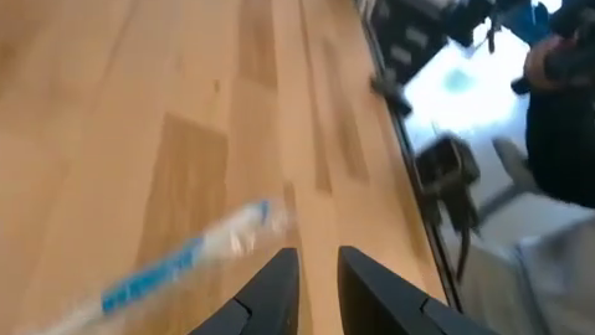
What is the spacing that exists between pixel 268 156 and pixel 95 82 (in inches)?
4.99

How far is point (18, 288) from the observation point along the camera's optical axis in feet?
0.539

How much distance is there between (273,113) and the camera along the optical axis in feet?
1.104

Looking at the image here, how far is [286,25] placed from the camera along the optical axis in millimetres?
444

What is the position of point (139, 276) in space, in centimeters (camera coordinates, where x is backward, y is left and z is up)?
(-19.3, 7.8, -5.4)

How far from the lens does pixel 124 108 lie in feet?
0.840

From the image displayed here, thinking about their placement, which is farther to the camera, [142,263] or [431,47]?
[431,47]

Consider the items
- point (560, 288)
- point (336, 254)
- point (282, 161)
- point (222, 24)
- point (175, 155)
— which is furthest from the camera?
point (560, 288)

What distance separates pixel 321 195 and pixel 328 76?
0.550 ft

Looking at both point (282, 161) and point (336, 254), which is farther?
point (282, 161)

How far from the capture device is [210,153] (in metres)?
0.271

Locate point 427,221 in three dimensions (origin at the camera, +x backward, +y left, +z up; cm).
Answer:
(-36.2, -11.6, -4.9)

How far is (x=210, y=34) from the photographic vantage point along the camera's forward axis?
0.357 metres

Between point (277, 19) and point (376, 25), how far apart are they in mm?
328

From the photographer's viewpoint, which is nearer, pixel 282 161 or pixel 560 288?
pixel 282 161

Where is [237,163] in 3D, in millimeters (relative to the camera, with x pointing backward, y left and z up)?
(-279, 42, 3)

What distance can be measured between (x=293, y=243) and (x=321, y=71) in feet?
0.726

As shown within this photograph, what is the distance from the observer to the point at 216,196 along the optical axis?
0.827 ft

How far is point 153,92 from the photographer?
0.277 m

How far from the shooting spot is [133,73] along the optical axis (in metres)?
0.279

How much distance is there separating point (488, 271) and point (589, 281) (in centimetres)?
14.7

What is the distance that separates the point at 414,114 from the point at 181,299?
14.40 inches

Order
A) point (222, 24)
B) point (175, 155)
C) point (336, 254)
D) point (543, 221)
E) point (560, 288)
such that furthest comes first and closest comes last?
point (543, 221), point (560, 288), point (222, 24), point (336, 254), point (175, 155)
